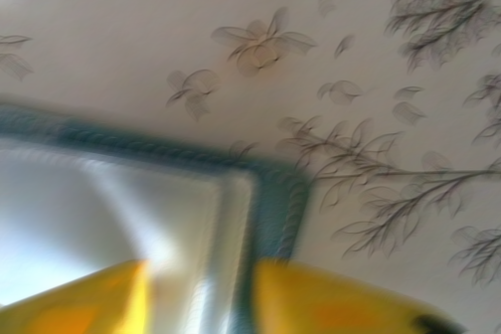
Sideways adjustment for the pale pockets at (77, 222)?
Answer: The side-to-side move that centers the gripper on the pale pockets at (77, 222) is 3.0 cm to the left.
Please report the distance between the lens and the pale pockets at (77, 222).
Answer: Measured from the camera, the pale pockets at (77, 222) is 9.2 cm away.
